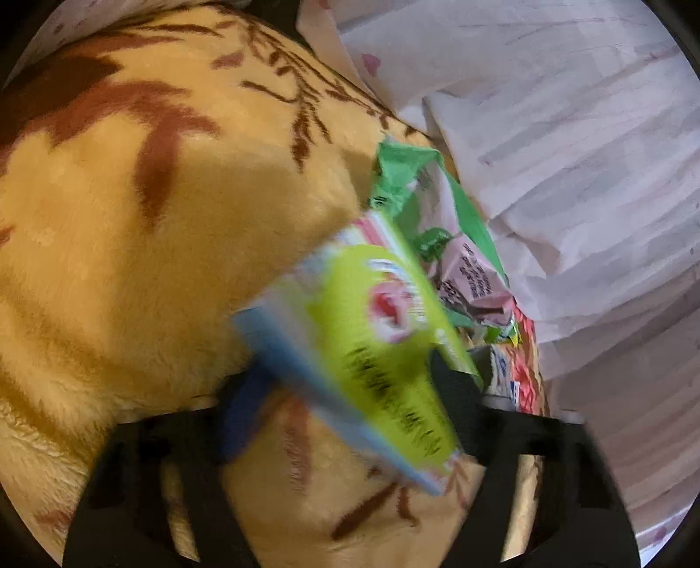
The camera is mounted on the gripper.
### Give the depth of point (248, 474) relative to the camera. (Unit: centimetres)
7.9 cm

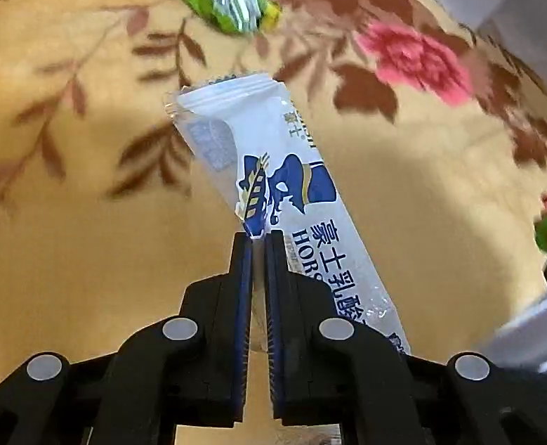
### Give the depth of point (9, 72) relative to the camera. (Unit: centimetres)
28.4 cm

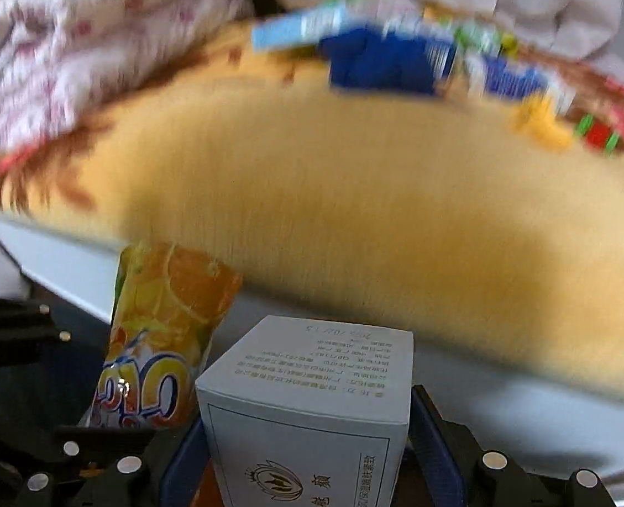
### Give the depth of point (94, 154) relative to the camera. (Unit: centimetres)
22.7 cm

